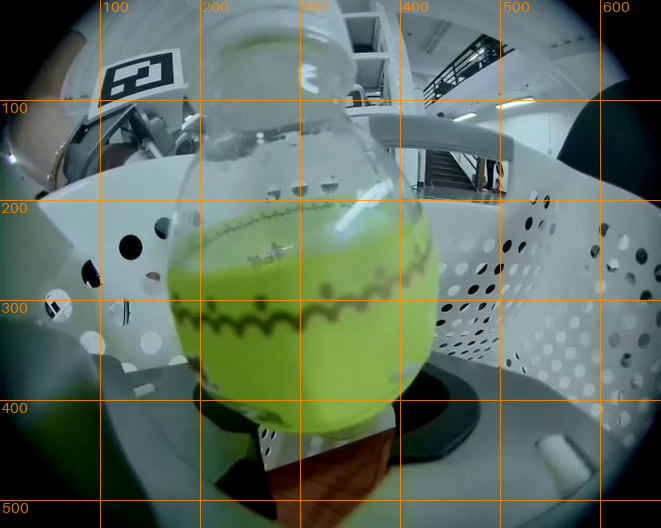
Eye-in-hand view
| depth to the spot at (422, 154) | 2.43m. |
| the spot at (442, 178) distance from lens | 2.82m. |
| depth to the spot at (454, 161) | 2.91m. |
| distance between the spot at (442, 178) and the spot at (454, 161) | 0.98m. |
